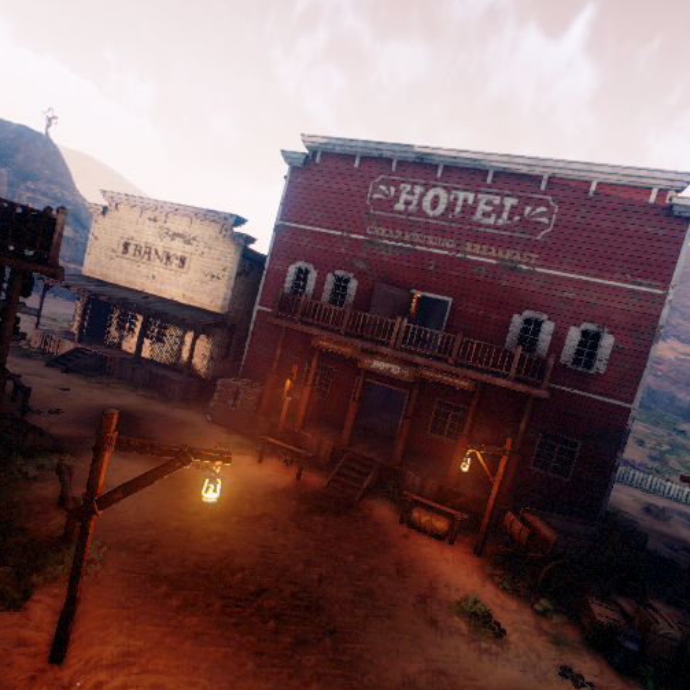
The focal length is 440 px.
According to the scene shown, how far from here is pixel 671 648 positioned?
26.4ft

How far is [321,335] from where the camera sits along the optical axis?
1582cm

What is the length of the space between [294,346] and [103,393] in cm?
803

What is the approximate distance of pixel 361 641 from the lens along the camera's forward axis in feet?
24.0

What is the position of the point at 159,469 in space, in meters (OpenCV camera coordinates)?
(-2.36, 1.60, 5.65)

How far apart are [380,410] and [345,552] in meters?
15.2

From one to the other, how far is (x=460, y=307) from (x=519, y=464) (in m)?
6.35

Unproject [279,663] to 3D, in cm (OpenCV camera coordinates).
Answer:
(-100, 482, 646)

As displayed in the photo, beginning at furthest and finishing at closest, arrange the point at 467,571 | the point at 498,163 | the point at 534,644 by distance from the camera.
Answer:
1. the point at 498,163
2. the point at 467,571
3. the point at 534,644

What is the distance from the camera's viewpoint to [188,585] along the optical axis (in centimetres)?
780

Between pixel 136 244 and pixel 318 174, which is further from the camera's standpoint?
pixel 136 244

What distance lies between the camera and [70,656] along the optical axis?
229 inches

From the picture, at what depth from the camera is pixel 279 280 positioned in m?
20.5

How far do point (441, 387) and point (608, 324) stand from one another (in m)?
6.34

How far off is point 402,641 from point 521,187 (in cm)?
1548

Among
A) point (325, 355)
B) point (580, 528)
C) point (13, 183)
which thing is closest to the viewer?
point (580, 528)

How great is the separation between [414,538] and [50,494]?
886 centimetres

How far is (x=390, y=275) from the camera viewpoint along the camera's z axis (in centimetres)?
1840

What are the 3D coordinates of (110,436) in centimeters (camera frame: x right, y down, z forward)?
(-292, 116, 557)

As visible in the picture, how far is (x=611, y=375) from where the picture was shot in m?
14.9

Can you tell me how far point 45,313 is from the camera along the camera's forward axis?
3692cm

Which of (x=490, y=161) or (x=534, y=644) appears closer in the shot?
(x=534, y=644)
